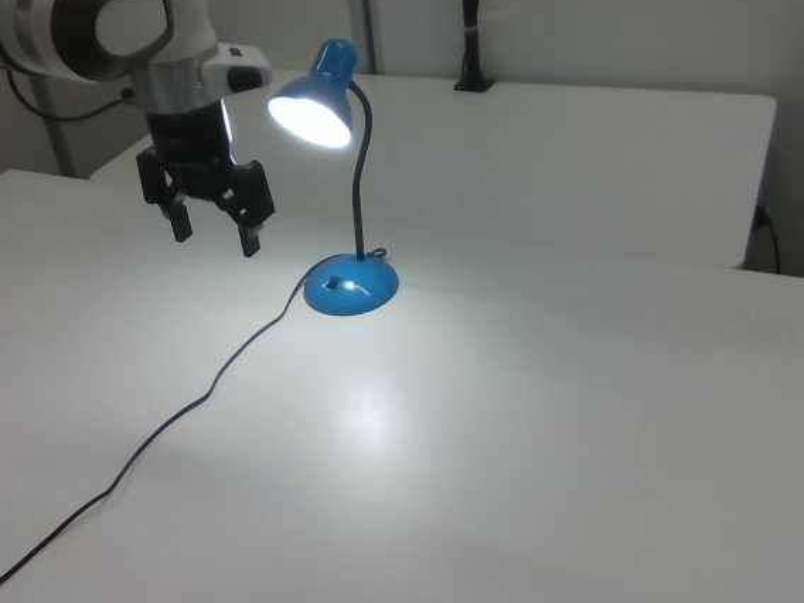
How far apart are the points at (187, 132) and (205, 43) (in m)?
0.084
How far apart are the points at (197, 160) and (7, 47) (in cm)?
19.3
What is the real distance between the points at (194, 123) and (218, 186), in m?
0.072
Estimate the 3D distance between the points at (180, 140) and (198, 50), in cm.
8.6
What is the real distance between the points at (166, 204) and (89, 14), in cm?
27.1
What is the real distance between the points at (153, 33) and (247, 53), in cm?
12.3
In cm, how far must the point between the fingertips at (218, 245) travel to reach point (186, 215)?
5.1
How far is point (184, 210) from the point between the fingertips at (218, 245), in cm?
5.4
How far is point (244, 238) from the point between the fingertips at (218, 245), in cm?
5.5
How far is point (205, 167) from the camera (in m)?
0.838
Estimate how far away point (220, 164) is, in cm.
83.0
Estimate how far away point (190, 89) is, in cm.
77.4
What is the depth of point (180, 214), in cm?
91.4
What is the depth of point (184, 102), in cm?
77.8
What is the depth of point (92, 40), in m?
0.666
